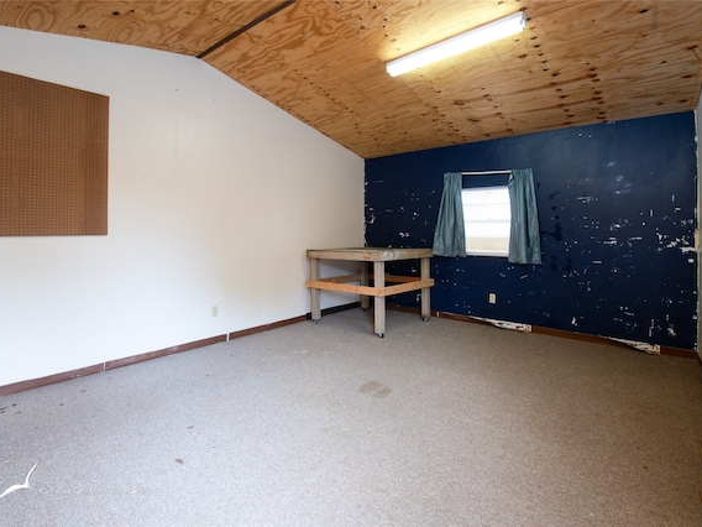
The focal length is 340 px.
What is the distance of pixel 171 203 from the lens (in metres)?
3.09

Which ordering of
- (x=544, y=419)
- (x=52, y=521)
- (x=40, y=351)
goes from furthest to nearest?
(x=40, y=351) → (x=544, y=419) → (x=52, y=521)

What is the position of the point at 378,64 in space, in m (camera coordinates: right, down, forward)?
(0.24, -1.73, 2.98)

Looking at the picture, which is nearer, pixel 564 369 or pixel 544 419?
pixel 544 419

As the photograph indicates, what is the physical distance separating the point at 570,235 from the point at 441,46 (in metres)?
2.41

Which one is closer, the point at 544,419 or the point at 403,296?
the point at 544,419

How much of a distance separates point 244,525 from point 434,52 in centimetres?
309

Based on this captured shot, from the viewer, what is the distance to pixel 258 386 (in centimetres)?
245

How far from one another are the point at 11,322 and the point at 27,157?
3.75 ft

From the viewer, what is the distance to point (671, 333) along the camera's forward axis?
3.20 m

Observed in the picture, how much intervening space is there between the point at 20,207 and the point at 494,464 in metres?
3.31

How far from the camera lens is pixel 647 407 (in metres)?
2.18

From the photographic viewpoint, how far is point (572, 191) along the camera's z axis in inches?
145

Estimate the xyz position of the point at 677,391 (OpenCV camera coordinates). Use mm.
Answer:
(2259, 886, 2417)

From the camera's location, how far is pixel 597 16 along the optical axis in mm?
2204

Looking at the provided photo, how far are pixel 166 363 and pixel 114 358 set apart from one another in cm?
39

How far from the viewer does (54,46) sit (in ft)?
7.99

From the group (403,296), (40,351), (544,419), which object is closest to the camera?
(544,419)

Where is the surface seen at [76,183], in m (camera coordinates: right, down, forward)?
(-2.09, -0.61, 2.55)

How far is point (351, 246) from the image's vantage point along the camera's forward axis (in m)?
5.15

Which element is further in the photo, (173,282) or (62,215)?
(173,282)

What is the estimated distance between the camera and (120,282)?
2.80 m

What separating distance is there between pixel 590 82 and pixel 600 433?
2664 mm
